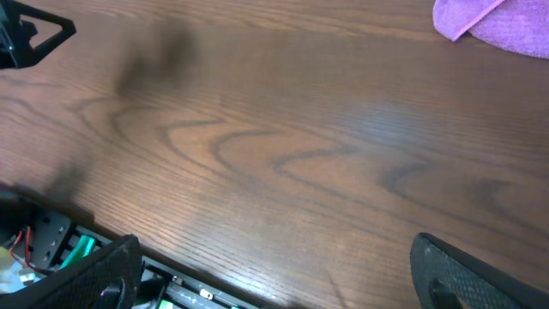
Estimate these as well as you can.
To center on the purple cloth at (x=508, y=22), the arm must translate right.
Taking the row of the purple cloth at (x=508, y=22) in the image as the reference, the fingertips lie below it.
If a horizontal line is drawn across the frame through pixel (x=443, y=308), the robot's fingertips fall above it.
